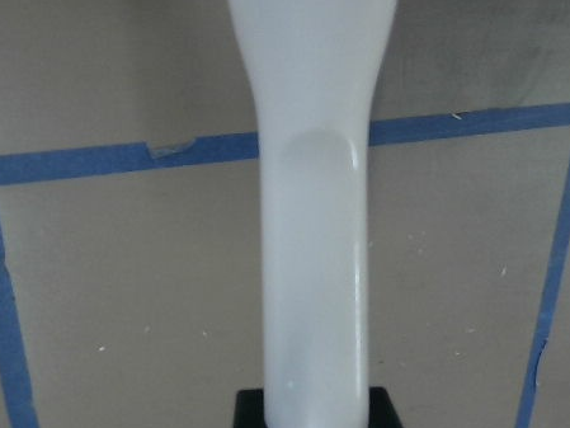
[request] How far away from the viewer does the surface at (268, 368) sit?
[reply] It's 13.6 centimeters away.
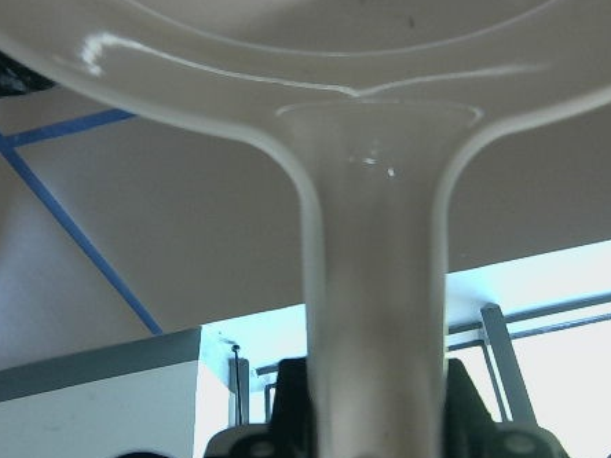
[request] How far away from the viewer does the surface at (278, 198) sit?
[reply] It's 47.2 centimeters away.
